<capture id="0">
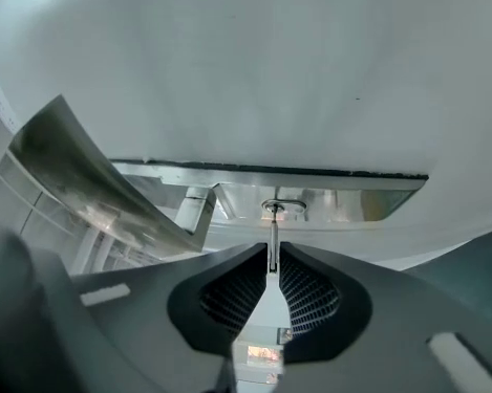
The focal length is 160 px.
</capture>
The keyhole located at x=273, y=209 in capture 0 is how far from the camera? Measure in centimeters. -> 15.3
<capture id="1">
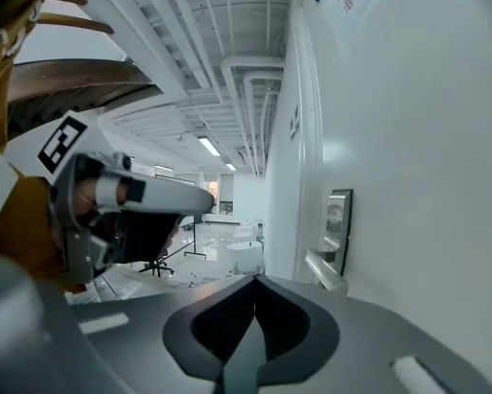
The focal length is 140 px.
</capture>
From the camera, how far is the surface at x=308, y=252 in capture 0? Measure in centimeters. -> 8.8
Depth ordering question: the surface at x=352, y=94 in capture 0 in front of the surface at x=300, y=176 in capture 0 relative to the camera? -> yep
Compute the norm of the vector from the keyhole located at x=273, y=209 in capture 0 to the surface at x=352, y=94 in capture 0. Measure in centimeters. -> 11.8
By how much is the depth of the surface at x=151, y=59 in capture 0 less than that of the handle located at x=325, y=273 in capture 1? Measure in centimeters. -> 9.5
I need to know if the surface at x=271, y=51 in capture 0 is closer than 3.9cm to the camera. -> nope
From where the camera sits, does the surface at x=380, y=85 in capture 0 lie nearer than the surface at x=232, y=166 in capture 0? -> yep
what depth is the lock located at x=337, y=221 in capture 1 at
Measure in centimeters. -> 23.2
